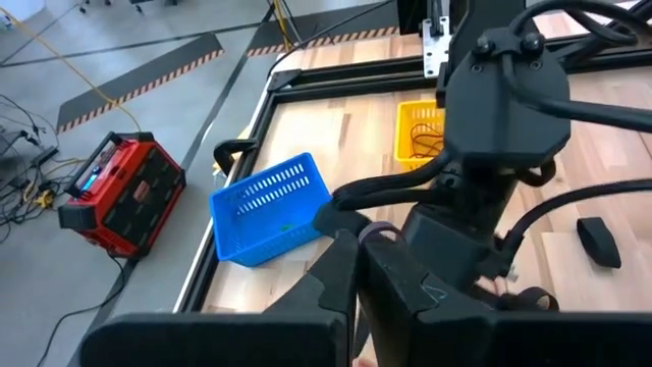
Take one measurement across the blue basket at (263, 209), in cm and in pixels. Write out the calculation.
Real size ≈ 11.6 cm
Opposite edges: (251, 176), (285, 251)
Size in the image = √((285 - 251)² + (251 - 176)²) = 82 px
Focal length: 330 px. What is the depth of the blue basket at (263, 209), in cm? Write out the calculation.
Distance from the camera = focal length · real size / size in the image = 330 · 11.6 / 82 = 46.7 cm
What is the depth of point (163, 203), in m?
1.644
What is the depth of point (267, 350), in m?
0.035
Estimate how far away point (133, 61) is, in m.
3.042
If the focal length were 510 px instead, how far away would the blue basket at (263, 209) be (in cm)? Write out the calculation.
Distance from the camera = focal length · real size / size in the image = 510 · 11.6 / 82 = 72.1 cm
